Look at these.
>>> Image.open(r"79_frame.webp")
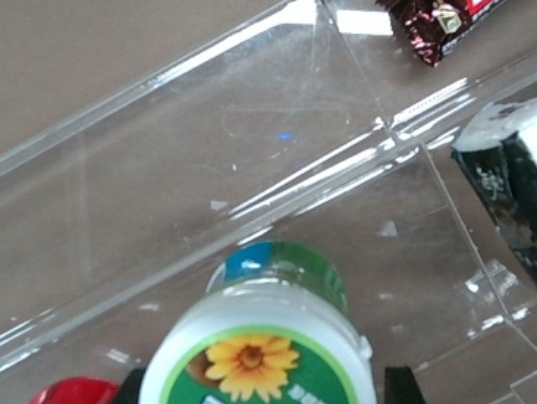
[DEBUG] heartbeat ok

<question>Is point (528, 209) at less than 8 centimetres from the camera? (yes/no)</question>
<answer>no</answer>
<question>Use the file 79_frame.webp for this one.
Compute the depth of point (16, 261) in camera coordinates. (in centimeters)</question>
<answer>30.9</answer>
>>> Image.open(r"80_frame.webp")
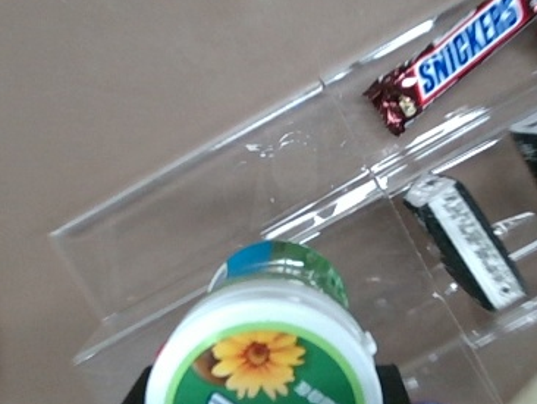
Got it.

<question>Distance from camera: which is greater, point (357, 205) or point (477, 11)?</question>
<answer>point (357, 205)</answer>
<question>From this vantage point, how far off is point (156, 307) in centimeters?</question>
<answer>46.1</answer>
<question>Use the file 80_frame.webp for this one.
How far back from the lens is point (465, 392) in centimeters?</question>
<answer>43.3</answer>
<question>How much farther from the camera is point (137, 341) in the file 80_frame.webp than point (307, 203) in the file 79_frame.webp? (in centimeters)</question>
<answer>17.4</answer>
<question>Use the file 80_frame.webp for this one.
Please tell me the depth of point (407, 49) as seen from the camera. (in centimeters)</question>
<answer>41.5</answer>
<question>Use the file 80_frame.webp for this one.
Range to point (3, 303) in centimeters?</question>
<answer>47.2</answer>
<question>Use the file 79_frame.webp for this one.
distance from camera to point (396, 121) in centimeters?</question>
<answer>28.5</answer>
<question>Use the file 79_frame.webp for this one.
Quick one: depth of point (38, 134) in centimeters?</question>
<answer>30.1</answer>
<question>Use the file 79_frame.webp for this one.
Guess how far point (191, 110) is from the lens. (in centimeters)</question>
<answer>29.4</answer>
